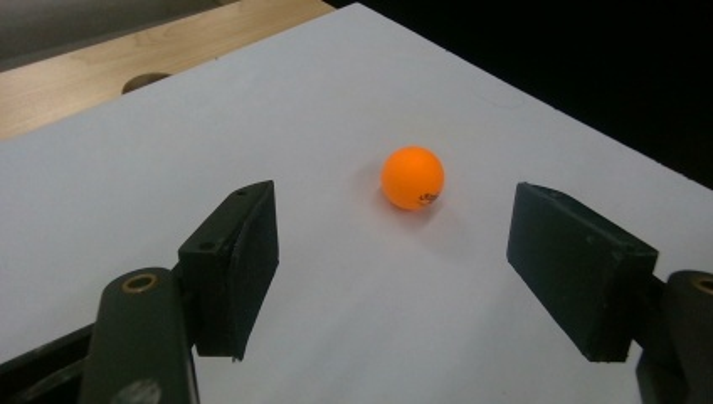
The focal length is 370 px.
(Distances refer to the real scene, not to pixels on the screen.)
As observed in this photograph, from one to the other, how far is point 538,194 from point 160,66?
0.344 meters

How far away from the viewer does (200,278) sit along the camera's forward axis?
0.069 m

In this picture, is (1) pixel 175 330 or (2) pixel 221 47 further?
(2) pixel 221 47

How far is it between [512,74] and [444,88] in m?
0.158

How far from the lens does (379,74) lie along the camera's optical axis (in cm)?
33.6

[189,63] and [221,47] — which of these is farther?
[221,47]

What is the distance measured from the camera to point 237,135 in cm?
25.9

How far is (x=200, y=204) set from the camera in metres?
0.218

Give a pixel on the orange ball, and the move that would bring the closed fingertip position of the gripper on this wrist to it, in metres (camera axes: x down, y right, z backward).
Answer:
(412, 177), offset (-0.017, 0.024, -0.109)

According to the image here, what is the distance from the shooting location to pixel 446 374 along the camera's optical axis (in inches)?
7.18

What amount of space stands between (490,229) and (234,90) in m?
0.219

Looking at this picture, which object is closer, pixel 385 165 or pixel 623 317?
pixel 623 317

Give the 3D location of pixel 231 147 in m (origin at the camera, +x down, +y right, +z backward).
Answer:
(-0.038, -0.086, -0.250)

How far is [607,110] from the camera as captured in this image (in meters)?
0.419

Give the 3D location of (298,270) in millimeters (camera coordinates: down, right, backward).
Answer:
(38, -32, -203)

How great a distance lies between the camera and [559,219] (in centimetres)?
8.4

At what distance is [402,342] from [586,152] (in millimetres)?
246

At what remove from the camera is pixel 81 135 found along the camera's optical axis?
234 millimetres
